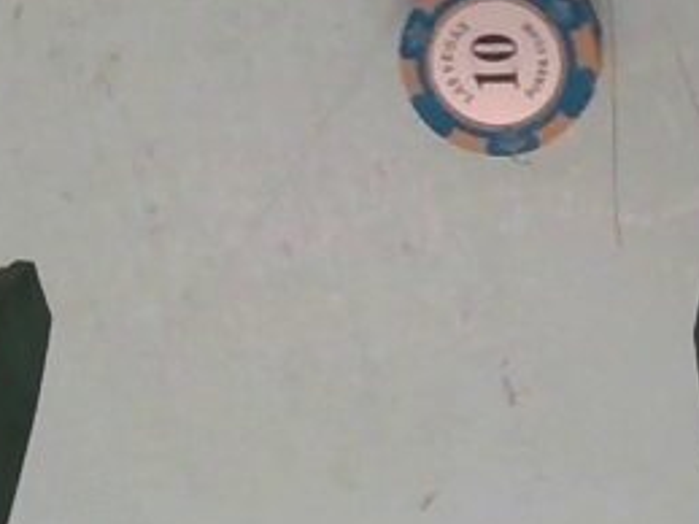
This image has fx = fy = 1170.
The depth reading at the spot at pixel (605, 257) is 25.8 cm.
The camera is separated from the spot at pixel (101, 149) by 28.2 cm.
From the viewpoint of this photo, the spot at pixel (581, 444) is 28.0 cm away.
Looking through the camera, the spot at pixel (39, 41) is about 27.4 cm away.
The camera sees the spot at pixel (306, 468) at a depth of 30.5 cm.
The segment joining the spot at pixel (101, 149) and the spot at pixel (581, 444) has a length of 13.5 cm.
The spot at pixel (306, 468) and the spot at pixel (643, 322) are 9.7 cm apart.
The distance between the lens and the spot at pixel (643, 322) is 26.2 cm.
